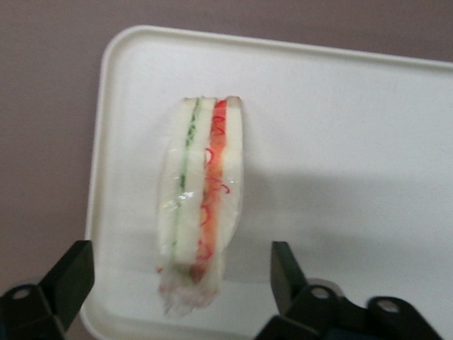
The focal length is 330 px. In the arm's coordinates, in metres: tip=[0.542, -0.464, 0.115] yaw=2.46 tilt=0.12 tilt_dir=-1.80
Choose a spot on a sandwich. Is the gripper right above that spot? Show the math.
Sandwich: at (197, 206)
Going straight down, the gripper lands at: (189, 234)
Gap right in the image ≈ 0.004 m
Gap up in the image ≈ 0.015 m
Image right, in the arm's axes = (cos(yaw), sin(yaw)) = (cos(2.46), sin(2.46)) = (-0.777, 0.630)
Image up, in the arm's axes = (-sin(yaw), cos(yaw)) = (-0.630, -0.777)
Move = gap right · image right + gap up · image up = 0.004 · (-0.777, 0.630) + 0.015 · (-0.630, -0.777) = (-0.013, -0.009) m
Target = tip + move = (0.542, -0.464) + (-0.013, -0.009) = (0.529, -0.473) m
Length of the move = √((-0.013)² + (-0.009)²) = 0.016 m
Lined up (within 0.02 m)? 0.016 < 0.02, so yes
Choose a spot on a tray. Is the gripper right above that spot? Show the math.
Tray: at (360, 155)
Going straight down, the gripper lands at: (189, 234)
Gap right in the image ≈ 0.128 m
Gap up in the image ≈ 0.034 m
Image right, in the arm's axes = (cos(yaw), sin(yaw)) = (cos(2.46), sin(2.46)) = (-0.777, 0.630)
Image up, in the arm's axes = (-sin(yaw), cos(yaw)) = (-0.630, -0.777)
Move = gap right · image right + gap up · image up = 0.128 · (-0.777, 0.630) + 0.034 · (-0.630, -0.777) = (-0.121, 0.054) m
Target = tip + move = (0.542, -0.464) + (-0.121, 0.054) = (0.421, -0.410) m
Length of the move = √((-0.121)² + 0.054²) = 0.133 m
Lined up (within 0.02 m)? 0.133 ≥ 0.02, so no
